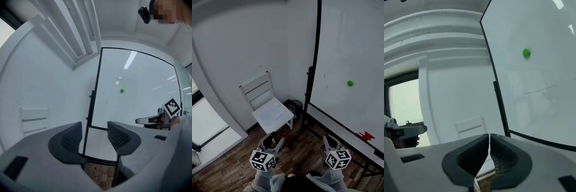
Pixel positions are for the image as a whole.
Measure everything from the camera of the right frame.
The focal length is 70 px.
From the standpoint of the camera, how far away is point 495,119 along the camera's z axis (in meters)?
1.035

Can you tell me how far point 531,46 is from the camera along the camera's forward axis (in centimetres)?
19.5

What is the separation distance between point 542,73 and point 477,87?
0.895 meters

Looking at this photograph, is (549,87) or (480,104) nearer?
(549,87)

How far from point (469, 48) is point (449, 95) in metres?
0.827

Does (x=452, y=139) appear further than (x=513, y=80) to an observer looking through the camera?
Yes

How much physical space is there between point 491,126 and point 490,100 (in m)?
0.376

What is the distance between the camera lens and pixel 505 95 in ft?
1.299

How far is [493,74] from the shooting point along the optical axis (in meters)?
1.151

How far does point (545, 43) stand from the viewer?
145 mm

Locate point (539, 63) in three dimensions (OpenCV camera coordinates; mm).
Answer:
(194, -113, 185)

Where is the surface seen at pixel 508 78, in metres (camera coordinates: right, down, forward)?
(0.142, -0.091, 0.345)

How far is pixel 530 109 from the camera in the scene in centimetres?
25.2

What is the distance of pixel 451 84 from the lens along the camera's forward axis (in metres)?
0.953

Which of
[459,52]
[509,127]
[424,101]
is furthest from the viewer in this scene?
[459,52]

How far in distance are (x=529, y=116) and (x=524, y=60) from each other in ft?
0.763

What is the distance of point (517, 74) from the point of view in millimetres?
289
